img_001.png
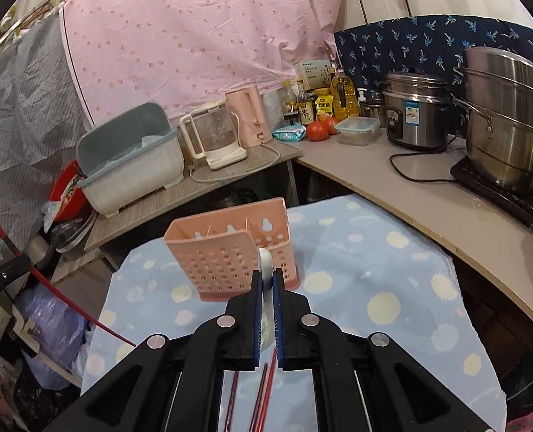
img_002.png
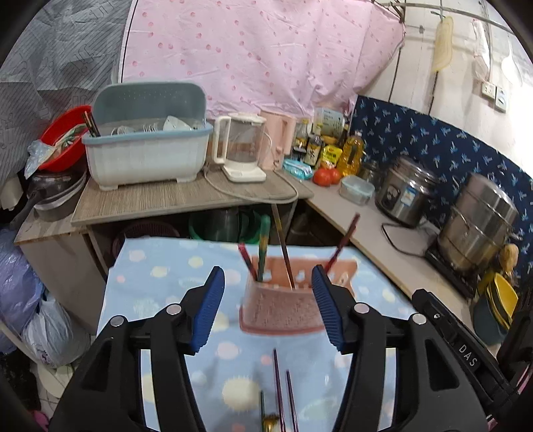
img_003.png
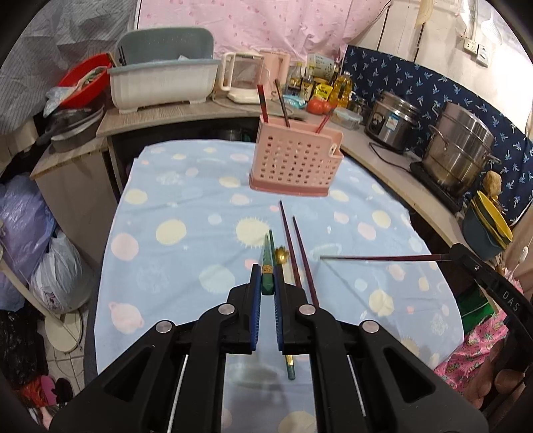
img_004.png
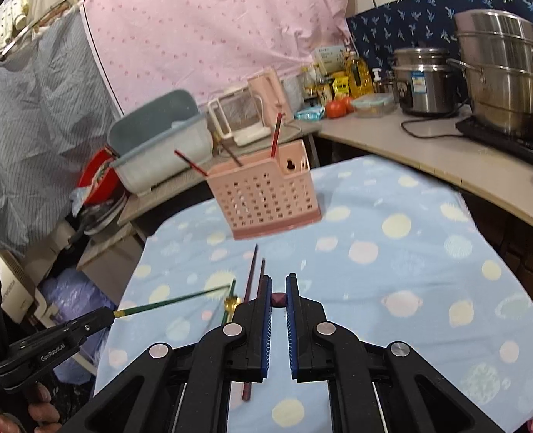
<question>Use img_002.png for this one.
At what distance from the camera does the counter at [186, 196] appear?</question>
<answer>55.6 cm</answer>
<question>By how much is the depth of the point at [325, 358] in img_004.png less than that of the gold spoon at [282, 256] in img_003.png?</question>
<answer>24.3 cm</answer>
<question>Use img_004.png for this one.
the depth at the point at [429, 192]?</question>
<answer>40.4 cm</answer>
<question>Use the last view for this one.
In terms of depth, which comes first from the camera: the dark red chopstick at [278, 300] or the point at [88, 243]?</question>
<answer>the dark red chopstick at [278, 300]</answer>
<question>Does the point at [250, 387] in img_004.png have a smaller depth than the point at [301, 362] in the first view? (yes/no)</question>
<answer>no</answer>
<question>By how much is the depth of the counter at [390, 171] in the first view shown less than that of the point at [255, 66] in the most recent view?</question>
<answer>44.6 cm</answer>
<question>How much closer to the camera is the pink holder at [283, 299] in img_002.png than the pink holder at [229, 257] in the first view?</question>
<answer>4.5 cm</answer>
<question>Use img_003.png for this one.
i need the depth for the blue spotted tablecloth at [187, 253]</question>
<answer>28.6 cm</answer>
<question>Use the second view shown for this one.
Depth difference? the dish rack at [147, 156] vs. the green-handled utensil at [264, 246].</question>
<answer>26.6 cm</answer>
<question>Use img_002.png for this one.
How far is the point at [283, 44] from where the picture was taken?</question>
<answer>68.6 cm</answer>
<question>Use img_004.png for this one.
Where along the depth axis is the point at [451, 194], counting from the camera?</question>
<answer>37.7 cm</answer>
